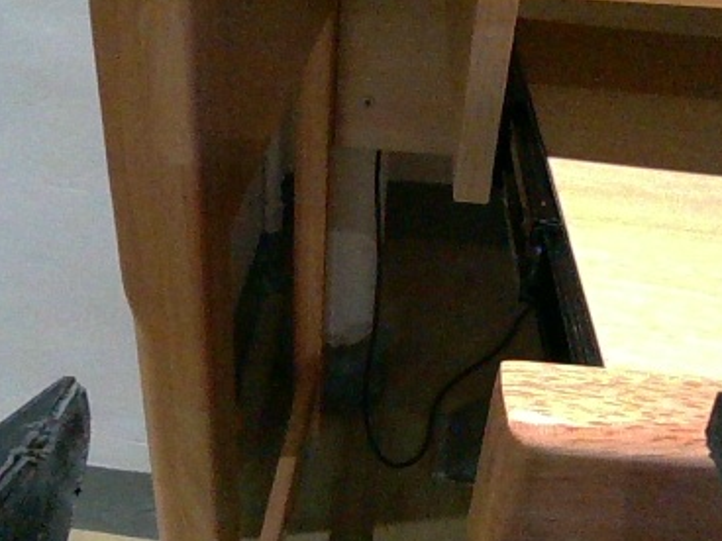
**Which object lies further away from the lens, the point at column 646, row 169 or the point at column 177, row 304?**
point at column 177, row 304

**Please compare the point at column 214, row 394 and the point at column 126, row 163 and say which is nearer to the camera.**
point at column 126, row 163

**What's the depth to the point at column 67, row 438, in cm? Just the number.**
9.3

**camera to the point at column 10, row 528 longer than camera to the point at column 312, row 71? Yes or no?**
No

